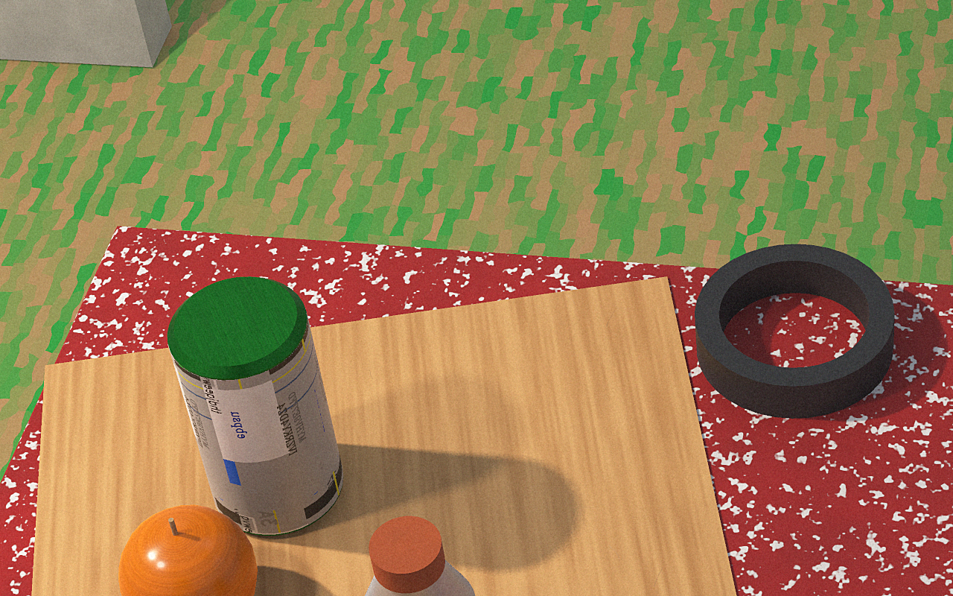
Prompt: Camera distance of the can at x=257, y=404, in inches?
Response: Around 41.7 inches

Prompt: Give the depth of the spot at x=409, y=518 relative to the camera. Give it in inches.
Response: Around 37.2 inches

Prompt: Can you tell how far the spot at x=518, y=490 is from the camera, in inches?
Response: Around 44.7 inches

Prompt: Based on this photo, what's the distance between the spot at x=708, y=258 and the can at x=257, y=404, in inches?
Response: Around 60.1 inches

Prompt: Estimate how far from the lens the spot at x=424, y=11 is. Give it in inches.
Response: Around 114.5 inches

